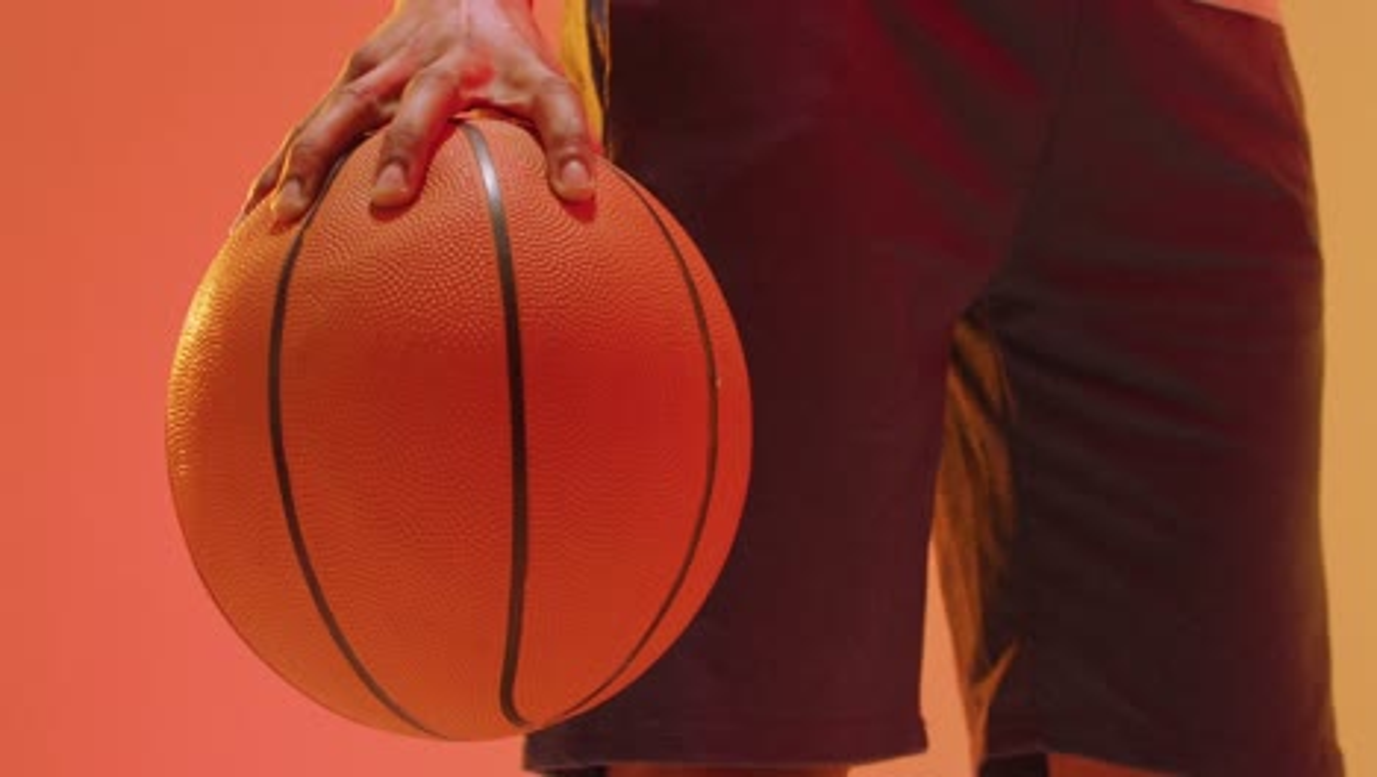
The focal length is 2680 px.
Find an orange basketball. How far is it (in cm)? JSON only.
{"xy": [457, 440], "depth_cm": 102.8}
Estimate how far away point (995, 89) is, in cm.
121.4
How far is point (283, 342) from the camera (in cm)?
105.2
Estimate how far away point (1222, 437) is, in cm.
131.1
